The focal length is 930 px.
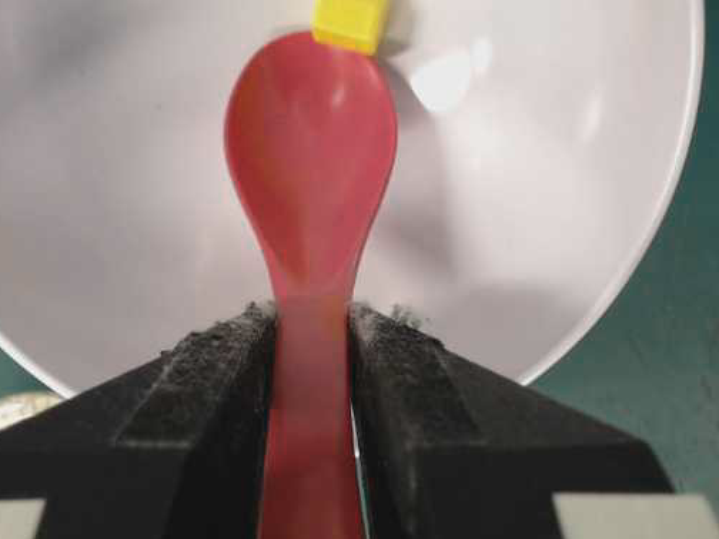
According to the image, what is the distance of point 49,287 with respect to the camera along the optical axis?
0.661ft

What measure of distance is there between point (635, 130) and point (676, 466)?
118 mm

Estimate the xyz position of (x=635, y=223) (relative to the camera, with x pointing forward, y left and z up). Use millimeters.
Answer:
(183, -54, 9)

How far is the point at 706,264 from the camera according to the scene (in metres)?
0.251

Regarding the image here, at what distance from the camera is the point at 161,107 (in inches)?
9.10

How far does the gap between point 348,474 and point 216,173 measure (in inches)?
4.28

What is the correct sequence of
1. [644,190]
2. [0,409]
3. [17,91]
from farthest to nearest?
[0,409]
[17,91]
[644,190]

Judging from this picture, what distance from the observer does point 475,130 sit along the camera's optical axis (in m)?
0.227

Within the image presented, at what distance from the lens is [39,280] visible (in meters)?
0.201

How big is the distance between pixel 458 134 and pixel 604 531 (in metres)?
0.162

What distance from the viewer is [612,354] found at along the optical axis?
10.11 inches

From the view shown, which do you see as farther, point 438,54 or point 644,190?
point 438,54

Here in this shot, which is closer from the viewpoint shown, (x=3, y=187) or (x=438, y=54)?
(x=3, y=187)

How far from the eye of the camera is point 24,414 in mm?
240

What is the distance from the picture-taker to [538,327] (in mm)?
188

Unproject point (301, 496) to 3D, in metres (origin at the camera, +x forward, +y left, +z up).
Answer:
(0.145, 0.009, -0.036)

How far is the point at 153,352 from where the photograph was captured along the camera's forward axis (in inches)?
8.09

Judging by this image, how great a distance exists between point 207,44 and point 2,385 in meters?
0.118

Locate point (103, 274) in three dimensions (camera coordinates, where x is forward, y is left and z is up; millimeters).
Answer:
(213, 59, -1)

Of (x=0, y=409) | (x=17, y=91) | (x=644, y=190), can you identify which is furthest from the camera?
(x=0, y=409)

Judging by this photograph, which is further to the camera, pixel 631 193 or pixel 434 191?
pixel 434 191

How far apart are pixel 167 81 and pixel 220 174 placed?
0.086 feet

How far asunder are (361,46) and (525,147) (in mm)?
44
